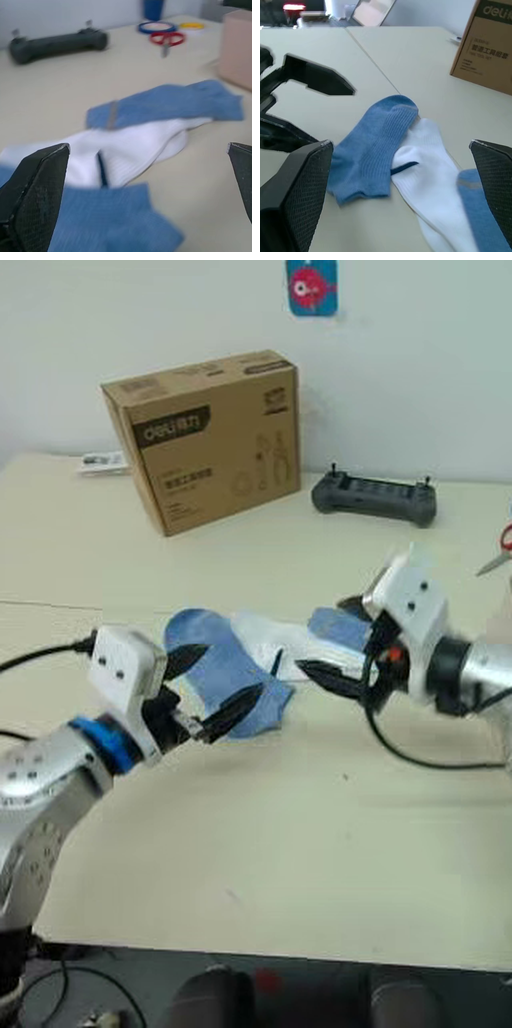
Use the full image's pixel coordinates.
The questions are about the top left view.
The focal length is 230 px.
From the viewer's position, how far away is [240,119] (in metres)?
0.295

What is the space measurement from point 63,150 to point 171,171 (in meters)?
0.156

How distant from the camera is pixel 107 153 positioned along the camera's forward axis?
0.781ft

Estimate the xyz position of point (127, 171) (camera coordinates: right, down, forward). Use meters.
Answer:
(0.001, 0.044, 0.223)

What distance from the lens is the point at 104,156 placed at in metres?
0.232

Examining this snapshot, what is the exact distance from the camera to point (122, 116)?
0.943ft

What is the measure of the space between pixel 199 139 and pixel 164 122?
0.146 feet

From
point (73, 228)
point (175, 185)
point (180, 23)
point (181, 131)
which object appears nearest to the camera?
point (73, 228)

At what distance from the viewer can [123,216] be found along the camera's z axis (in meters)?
0.180

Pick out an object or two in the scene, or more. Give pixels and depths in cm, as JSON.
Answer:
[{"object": "white sock", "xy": [123, 152], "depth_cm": 24.2}]

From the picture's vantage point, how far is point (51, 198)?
0.262ft

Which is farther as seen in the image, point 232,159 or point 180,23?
point 180,23

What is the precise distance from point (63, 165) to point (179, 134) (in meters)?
0.195

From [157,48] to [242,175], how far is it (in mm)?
484

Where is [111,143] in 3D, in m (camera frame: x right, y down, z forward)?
(-0.016, 0.019, 0.253)

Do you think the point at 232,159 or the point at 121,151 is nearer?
the point at 232,159

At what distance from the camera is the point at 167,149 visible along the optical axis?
25.1cm

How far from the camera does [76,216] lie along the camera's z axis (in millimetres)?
179
